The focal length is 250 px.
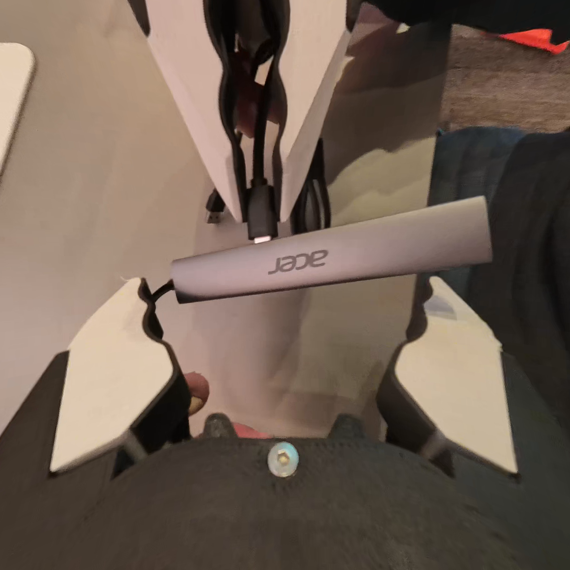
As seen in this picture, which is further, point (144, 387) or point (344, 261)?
point (344, 261)

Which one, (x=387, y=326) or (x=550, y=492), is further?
(x=387, y=326)

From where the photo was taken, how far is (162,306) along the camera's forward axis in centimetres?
21.3

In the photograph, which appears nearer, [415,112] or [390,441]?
[390,441]

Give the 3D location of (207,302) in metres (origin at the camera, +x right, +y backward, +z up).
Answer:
(-0.065, -0.209, -0.014)

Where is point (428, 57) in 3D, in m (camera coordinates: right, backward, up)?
(0.124, -0.216, 0.197)

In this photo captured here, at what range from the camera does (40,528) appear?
4.4 cm

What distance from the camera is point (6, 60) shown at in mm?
272

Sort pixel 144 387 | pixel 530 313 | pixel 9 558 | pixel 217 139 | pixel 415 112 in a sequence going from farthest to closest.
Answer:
1. pixel 415 112
2. pixel 530 313
3. pixel 217 139
4. pixel 144 387
5. pixel 9 558

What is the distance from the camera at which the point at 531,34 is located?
2.929 feet

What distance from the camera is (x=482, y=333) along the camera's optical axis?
0.272 ft

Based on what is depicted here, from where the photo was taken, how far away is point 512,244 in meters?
0.197

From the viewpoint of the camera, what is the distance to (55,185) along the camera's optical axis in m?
0.245

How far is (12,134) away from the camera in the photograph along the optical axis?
0.846 feet

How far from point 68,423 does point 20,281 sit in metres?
0.266

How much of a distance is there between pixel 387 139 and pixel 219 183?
0.179 meters

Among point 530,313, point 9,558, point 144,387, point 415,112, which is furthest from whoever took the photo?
point 415,112

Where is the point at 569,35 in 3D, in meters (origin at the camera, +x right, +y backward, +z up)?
(0.219, -0.193, 0.192)

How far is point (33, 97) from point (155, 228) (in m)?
0.215

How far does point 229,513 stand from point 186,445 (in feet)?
0.050

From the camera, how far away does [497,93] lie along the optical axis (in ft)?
3.046

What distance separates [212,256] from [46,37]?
38.6 cm

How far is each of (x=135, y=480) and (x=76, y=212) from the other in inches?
10.92
